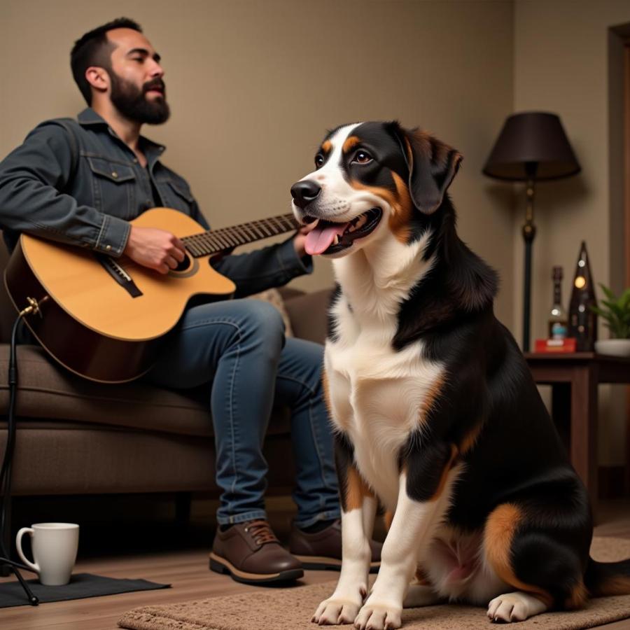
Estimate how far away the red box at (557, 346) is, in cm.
335.7
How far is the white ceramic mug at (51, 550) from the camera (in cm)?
168.0
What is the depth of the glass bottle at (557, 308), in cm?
356.2
